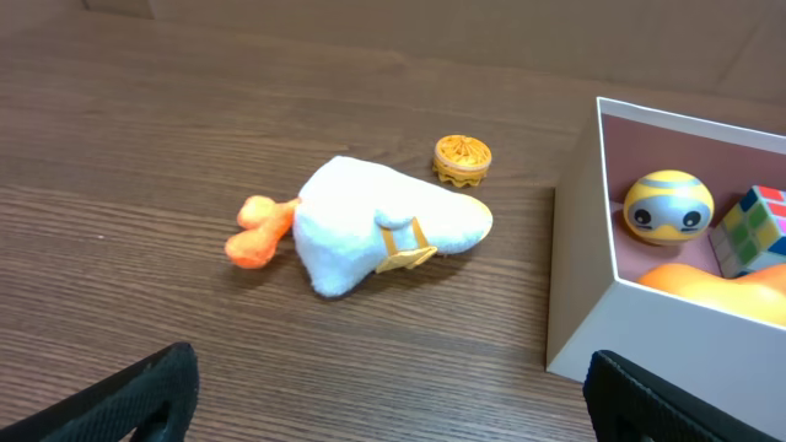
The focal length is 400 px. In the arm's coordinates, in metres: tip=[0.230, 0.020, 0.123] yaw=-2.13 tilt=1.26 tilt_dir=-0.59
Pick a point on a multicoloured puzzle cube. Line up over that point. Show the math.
Multicoloured puzzle cube: pixel (749, 235)
Going straight down, the gripper lands: below the image
Error right in the image ≈ 0.273 m
Error up in the image ≈ 0.159 m
Image right, in the arm's axes = (cos(yaw), sin(yaw)) = (cos(-2.13), sin(-2.13)) = (-0.531, -0.848)
Image up, in the arm's axes = (-sin(yaw), cos(yaw)) = (0.848, -0.531)
Move = error right × image right + error up × image up = 0.273 × (-0.531, -0.848) + 0.159 × (0.848, -0.531) = (-0.010, -0.316) m
Target = tip + move = (0.230, 0.020) + (-0.010, -0.316) = (0.220, -0.296) m
Distance to move = √((-0.010)² + (-0.316)²) = 0.316 m
Lined up before moving (within 0.02 m)? 0.316 ≥ 0.02, so no
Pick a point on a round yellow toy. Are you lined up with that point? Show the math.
Round yellow toy: pixel (669, 206)
Going straight down, the gripper lands: below the image
Error right in the image ≈ 0.212 m
Error up in the image ≈ 0.173 m
Image right, in the arm's axes = (cos(yaw), sin(yaw)) = (cos(-2.13), sin(-2.13)) = (-0.531, -0.848)
Image up, in the arm's axes = (-sin(yaw), cos(yaw)) = (0.848, -0.531)
Move = error right × image right + error up × image up = 0.212 × (-0.531, -0.848) + 0.173 × (0.848, -0.531) = (0.034, -0.272) m
Target = tip + move = (0.230, 0.020) + (0.034, -0.272) = (0.264, -0.252) m
Distance to move = √(0.034² + (-0.272)²) = 0.274 m
Lined up (within 0.02 m)? 0.274 ≥ 0.02, so no
